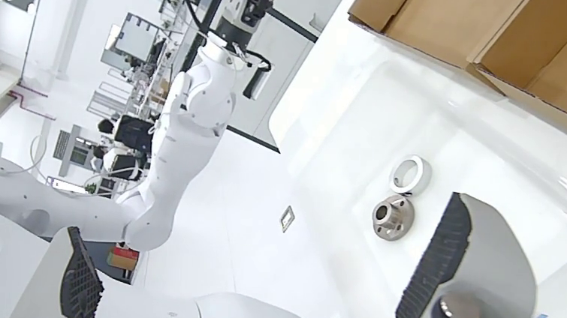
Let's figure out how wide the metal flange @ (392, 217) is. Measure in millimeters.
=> Approximately 56 mm
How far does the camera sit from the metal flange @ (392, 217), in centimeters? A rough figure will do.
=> Approximately 41 cm
